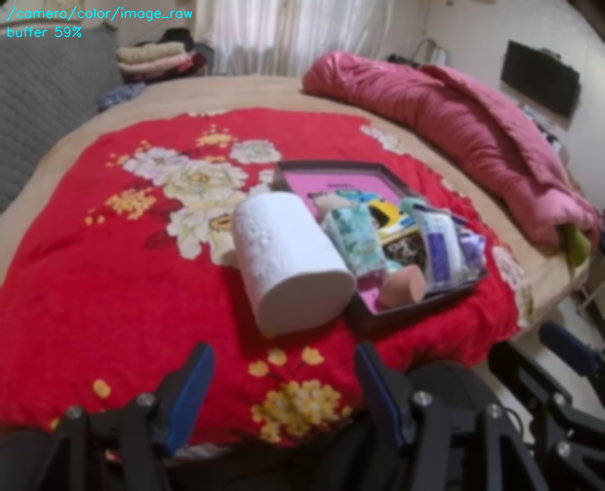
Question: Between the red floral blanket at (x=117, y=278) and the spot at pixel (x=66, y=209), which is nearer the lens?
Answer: The red floral blanket at (x=117, y=278).

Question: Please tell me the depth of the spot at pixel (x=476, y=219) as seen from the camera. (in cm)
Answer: 49.0 cm.

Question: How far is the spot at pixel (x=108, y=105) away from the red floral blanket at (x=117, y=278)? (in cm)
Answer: 129.2 cm.

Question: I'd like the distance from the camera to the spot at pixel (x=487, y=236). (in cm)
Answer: 42.8 cm.

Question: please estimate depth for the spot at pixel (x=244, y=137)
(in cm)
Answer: 57.9 cm.

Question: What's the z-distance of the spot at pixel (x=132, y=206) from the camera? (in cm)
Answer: 33.8 cm.

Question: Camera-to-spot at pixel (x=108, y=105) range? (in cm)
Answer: 93.4 cm.

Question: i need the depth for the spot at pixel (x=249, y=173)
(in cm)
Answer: 45.1 cm.

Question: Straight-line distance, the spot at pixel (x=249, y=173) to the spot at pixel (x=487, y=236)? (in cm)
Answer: 46.7 cm.

